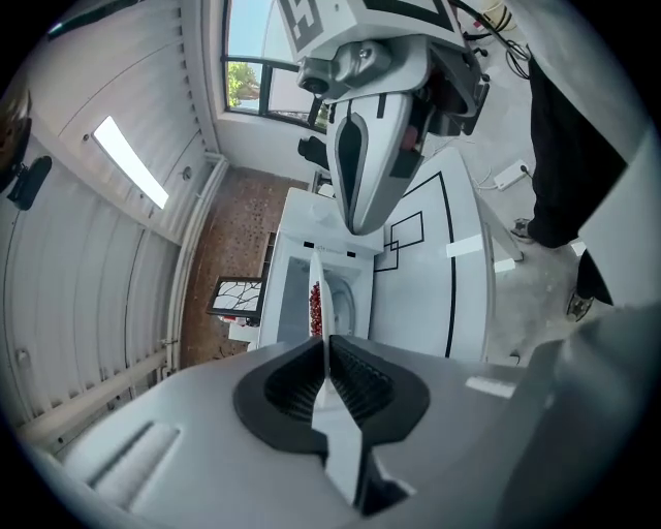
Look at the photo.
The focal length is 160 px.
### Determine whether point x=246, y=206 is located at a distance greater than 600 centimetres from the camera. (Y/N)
N

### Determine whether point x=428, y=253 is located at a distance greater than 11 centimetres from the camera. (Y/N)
Y

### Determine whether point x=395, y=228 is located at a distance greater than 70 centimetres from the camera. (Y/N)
N

